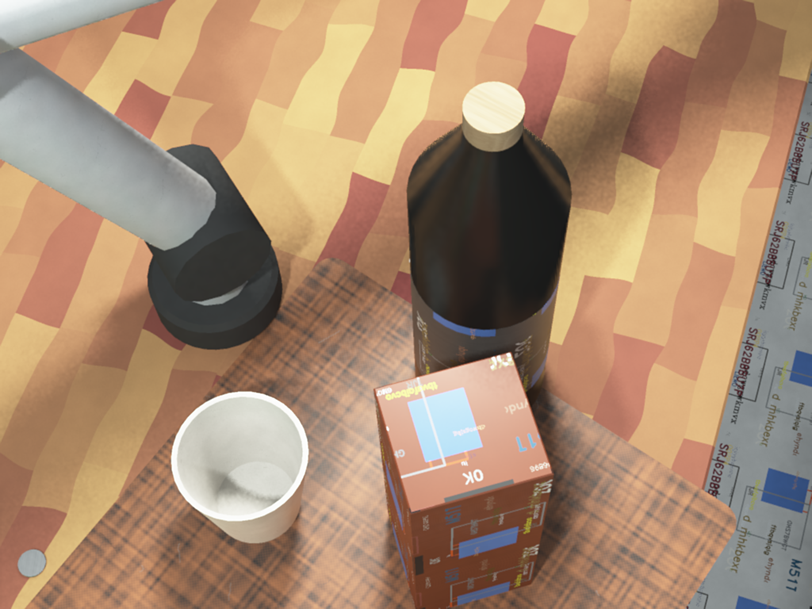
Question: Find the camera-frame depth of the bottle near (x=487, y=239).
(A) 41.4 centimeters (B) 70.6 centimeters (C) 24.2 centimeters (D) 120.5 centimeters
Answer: B

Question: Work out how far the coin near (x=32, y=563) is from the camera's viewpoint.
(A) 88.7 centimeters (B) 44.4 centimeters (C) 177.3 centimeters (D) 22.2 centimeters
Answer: A

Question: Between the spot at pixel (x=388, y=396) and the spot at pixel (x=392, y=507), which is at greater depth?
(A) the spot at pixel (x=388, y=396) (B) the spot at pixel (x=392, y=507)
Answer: B

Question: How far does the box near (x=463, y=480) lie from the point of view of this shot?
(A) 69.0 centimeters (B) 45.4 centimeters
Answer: A

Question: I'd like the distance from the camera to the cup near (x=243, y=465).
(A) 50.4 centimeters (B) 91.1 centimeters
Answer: B

